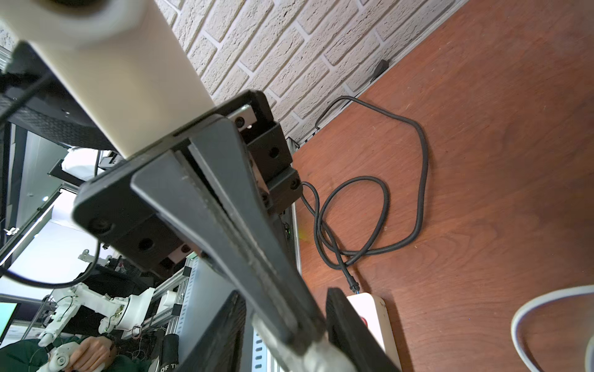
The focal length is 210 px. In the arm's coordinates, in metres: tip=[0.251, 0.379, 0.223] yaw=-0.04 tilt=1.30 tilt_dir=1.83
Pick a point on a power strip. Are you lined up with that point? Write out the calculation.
Power strip: pixel (368, 304)
Going straight down, the gripper lands at: (443, 341)
Gap right in the image ≈ -0.055 m
Gap up in the image ≈ 0.035 m
Image right, in the arm's axes = (cos(yaw), sin(yaw)) = (cos(-0.04), sin(-0.04)) = (0.999, -0.040)
Image up, in the arm's axes = (-sin(yaw), cos(yaw)) = (0.040, 0.999)
Move = gap right × image right + gap up × image up = -0.055 × (0.999, -0.040) + 0.035 × (0.040, 0.999) = (-0.054, 0.037) m
New position = tip + move = (0.251, 0.379) + (-0.054, 0.037) = (0.197, 0.416) m
Length of the move = √((-0.054)² + 0.037²) = 0.065 m
Lined up (within 0.02 m)? 0.065 ≥ 0.02, so no
